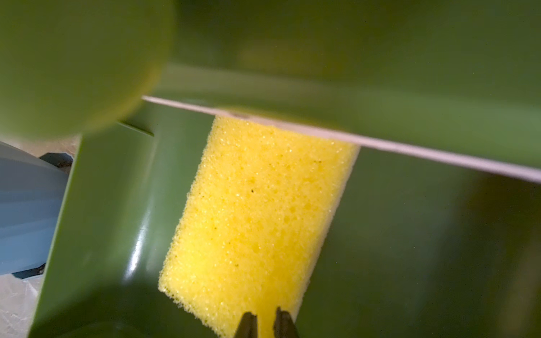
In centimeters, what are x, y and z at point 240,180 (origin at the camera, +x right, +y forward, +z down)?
(-1.7, 13.3, 0.6)

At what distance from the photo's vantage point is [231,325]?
0.130 m

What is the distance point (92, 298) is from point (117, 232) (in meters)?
0.045

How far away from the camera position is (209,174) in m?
0.139

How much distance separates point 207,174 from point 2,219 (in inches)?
7.58

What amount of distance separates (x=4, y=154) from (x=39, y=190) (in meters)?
0.039

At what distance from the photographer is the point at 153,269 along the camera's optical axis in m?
0.165

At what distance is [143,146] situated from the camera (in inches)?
6.53

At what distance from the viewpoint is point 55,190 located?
23.5 cm

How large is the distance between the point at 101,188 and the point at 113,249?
0.146 feet

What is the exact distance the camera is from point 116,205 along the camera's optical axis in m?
0.160

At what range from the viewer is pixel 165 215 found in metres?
0.165

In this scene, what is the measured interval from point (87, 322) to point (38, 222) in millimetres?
118

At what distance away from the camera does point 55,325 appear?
140mm

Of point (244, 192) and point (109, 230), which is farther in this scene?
point (109, 230)

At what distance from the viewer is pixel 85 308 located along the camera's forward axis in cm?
15.4

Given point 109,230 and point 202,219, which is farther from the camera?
point 109,230

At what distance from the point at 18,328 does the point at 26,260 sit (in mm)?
98

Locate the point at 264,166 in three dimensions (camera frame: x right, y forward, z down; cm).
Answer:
(-0.3, 12.9, -0.1)

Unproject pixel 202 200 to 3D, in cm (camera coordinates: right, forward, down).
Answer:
(-4.0, 14.0, 1.8)
